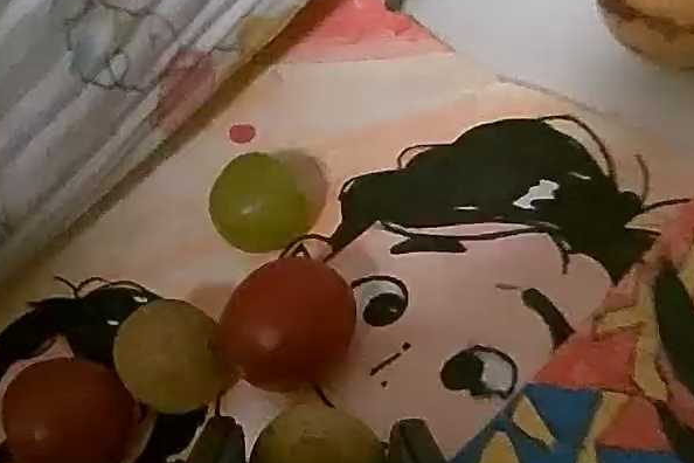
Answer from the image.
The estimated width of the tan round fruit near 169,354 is 0.025 meters.
